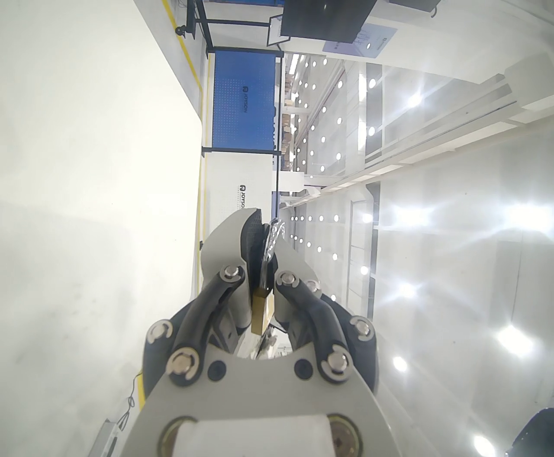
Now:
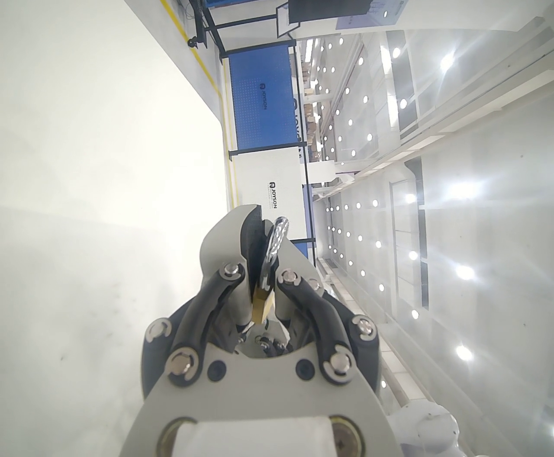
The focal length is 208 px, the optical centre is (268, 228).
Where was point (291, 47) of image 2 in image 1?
[278, 58]
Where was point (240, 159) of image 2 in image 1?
[213, 157]
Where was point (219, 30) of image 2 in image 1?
[209, 24]
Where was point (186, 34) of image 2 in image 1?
[175, 21]
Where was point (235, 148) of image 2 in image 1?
[209, 145]
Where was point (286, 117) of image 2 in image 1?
[265, 124]
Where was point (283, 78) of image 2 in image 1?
[266, 85]
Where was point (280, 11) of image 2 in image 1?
[273, 22]
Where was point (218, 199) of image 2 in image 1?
[190, 199]
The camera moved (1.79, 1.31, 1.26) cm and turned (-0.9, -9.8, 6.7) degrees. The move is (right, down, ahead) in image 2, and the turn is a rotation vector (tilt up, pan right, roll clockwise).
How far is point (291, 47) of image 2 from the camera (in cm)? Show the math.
Match in image 1: (278, 58)
Lens distortion: too large to triangulate
Estimated depth ≈ 290.5 cm
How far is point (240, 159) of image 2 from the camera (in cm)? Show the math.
Match in image 1: (213, 157)
Lens distortion: small
Corrected for the turn = (213, 157) rotated by (0.9, 9.8, -6.7) degrees = (242, 160)
Parallax in x = 242 - 240 = 2 px, too small to triangulate
Estimated depth ≈ 320.4 cm
